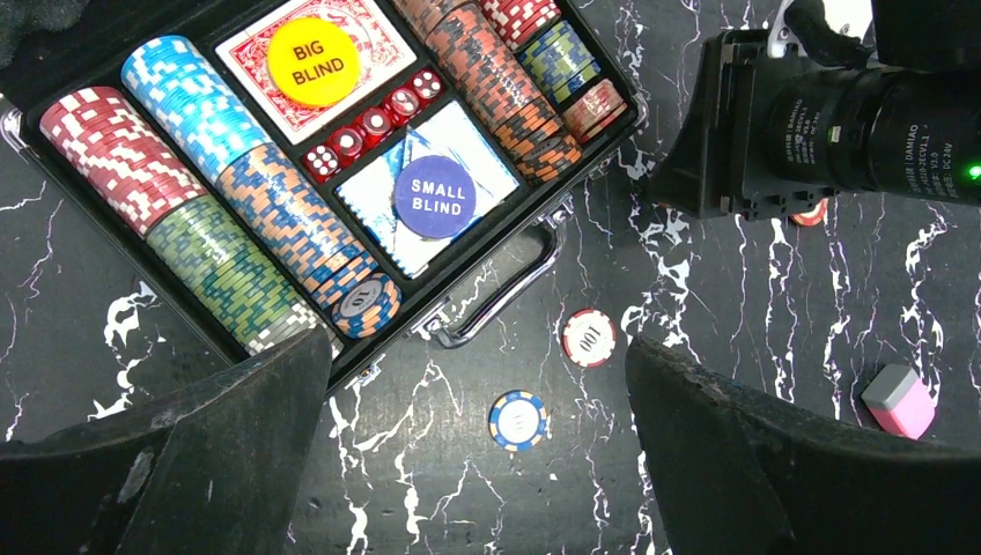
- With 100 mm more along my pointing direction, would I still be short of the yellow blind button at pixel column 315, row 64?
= yes
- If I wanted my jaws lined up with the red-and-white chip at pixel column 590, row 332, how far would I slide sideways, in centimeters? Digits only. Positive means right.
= 7.8
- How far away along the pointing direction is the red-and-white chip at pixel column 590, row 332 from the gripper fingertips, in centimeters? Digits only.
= 11.4
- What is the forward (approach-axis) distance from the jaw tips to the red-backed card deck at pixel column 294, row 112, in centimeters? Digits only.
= 16.7
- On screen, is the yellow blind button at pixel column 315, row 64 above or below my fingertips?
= above
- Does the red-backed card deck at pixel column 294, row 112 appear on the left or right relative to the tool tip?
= left
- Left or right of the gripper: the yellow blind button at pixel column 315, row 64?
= left
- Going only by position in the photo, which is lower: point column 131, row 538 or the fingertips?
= point column 131, row 538
